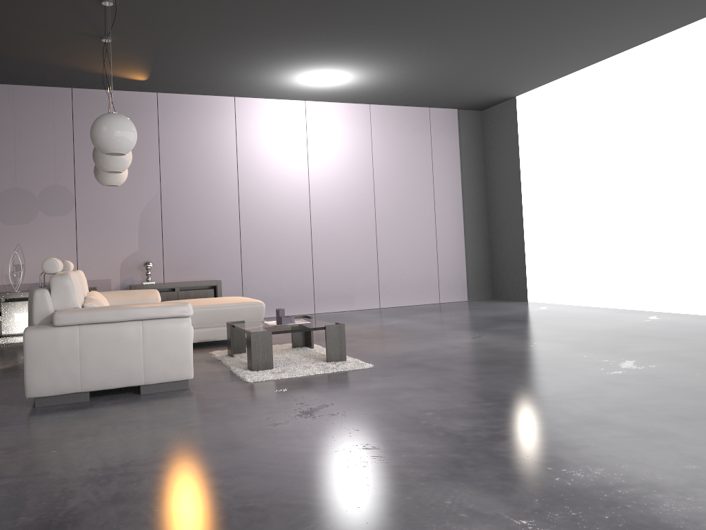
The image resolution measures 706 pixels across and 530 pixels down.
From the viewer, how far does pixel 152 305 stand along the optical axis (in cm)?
373

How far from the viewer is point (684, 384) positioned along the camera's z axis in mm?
3292

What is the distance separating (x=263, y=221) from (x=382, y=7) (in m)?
3.67

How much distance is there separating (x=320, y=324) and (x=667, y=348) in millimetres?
2527

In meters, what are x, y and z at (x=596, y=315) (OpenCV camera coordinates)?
(2.66, 0.88, 6.68)

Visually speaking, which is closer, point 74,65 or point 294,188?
point 74,65

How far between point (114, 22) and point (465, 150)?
5.68 meters

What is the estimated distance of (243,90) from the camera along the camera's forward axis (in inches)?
313

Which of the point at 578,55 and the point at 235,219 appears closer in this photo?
the point at 578,55

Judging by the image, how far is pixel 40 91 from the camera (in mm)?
7358

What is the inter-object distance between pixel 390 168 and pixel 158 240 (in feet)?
11.4

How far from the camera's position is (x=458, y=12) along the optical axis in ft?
18.7

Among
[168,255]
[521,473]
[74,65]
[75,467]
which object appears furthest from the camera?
[168,255]

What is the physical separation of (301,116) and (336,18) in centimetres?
295

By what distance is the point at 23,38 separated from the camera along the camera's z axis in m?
5.83

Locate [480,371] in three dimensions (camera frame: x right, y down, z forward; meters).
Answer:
(0.82, 0.87, 3.90)

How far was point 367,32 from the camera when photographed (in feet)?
20.1

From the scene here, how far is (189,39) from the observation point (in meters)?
6.07

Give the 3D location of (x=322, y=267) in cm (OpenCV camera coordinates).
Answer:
(-43, 46, 859)

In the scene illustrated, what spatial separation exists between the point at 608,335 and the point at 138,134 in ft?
19.4

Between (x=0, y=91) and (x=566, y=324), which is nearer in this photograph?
(x=566, y=324)

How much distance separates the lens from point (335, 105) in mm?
8793

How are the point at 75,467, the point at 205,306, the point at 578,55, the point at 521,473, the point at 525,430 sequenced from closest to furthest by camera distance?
the point at 521,473
the point at 75,467
the point at 525,430
the point at 205,306
the point at 578,55
